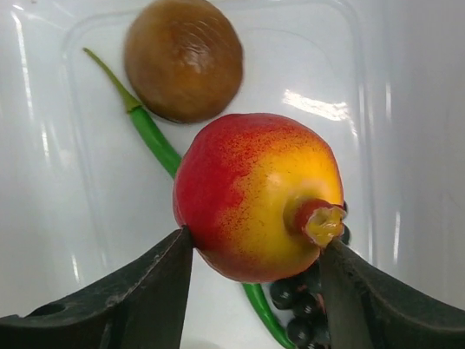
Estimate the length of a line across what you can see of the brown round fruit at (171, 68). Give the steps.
True span ≈ 7.2 cm
Edge pixels: (137, 94), (230, 24)
Apparent span = sqrt((230 - 137)^2 + (94 - 24)^2) = 116 px
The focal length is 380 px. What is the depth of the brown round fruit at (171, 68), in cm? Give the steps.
Depth = focal length * true span / apparent span = 380 * 7.2 / 116 = 23.6 cm
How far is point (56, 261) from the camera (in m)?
0.262
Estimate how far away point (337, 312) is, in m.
0.112
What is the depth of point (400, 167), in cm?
26.3
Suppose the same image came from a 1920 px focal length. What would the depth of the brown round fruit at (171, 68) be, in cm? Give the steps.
Depth = focal length * true span / apparent span = 1920 * 7.2 / 116 = 119.2 cm
